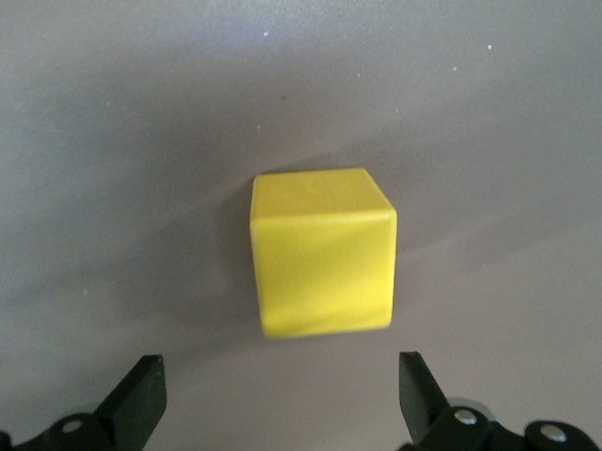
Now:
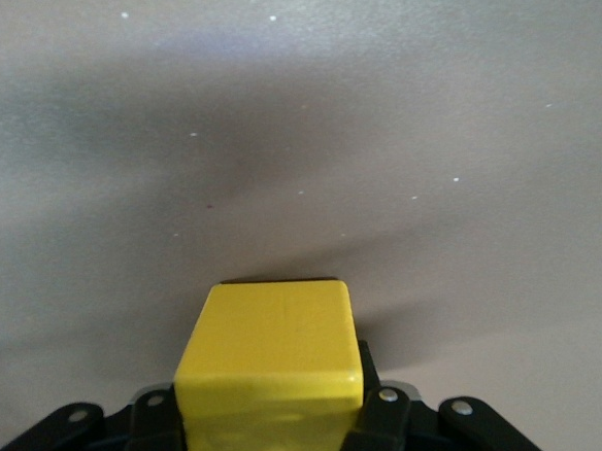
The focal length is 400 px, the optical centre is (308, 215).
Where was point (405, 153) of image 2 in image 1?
[445, 27]
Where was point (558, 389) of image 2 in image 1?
[595, 234]
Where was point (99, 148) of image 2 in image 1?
[194, 55]
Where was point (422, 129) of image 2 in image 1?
[458, 2]
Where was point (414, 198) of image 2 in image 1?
[456, 67]
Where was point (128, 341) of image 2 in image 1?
[229, 226]
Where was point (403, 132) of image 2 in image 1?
[442, 7]
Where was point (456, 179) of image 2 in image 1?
[490, 45]
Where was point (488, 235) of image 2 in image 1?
[522, 94]
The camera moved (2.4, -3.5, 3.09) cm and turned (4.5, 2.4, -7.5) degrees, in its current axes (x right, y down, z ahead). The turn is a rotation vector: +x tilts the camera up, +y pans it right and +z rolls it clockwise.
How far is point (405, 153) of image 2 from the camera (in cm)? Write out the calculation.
Match in image 1: (445, 27)
Lens distortion: small
With the camera's turn undone = (445, 27) rotated by (-4.5, -2.4, 7.5) degrees = (443, 84)
Parallax in y = 84 - 153 = -69 px
Pixels from centre = 84 - 215 = -131 px
Depth = (focal length * move down - pixels from centre * move ahead) / parallax = (400 * (-3.5) - (-131) * 3.09) / (-69) = (-1400 - (-404.79)) / (-69) = -995.21 / (-69) = 14.4 cm
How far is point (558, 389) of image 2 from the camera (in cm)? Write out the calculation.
Match in image 1: (595, 234)
Lens distortion: small
With the camera's turn undone = (595, 234) rotated by (-4.5, -2.4, 7.5) degrees = (566, 300)
Parallax in y = 300 - 389 = -89 px
Pixels from centre = 300 - 215 = 85 px
Depth = (focal length * move down - pixels from centre * move ahead) / parallax = (400 * (-3.5) - 85 * 3.09) / (-89) = (-1400 - 262.65) / (-89) = -1662.65 / (-89) = 18.7 cm
